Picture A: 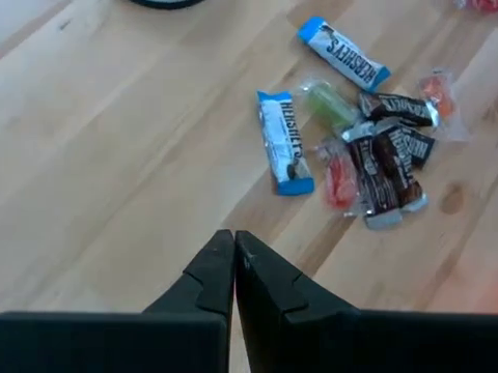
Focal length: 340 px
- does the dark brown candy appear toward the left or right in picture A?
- Right
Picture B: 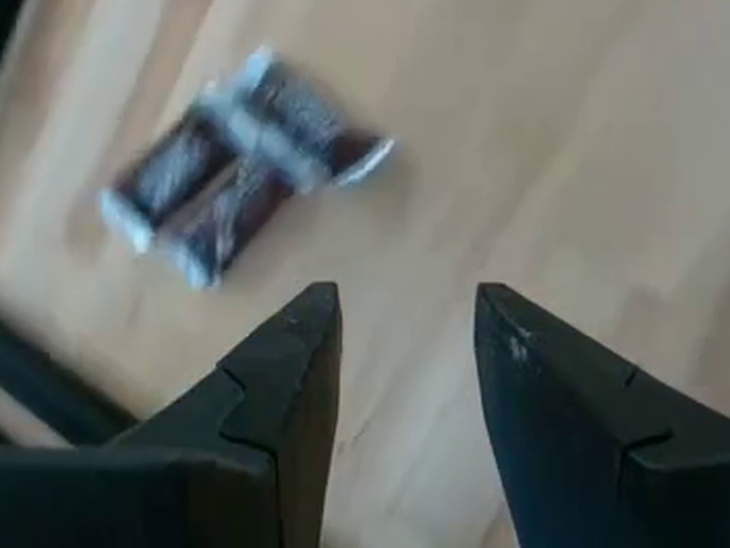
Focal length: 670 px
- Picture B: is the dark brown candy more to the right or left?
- Left
